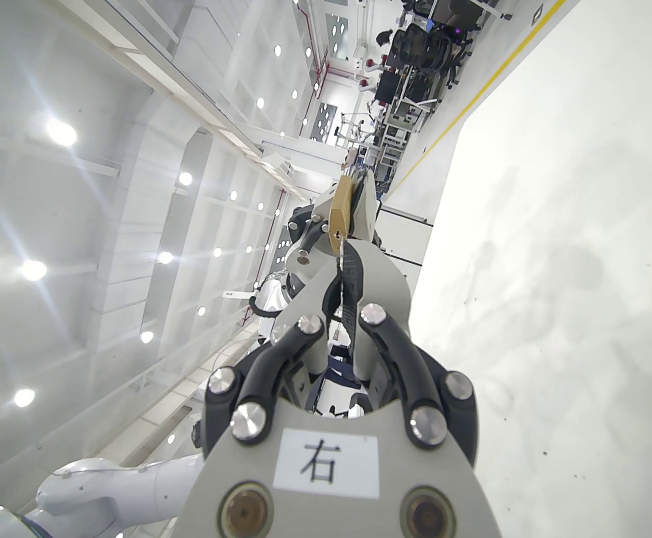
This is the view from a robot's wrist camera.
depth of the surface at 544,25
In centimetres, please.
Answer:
151.1
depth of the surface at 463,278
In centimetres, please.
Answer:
34.4
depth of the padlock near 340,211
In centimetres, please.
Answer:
15.5
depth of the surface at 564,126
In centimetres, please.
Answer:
22.4
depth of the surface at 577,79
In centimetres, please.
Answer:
21.6
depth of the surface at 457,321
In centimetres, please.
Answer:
32.7
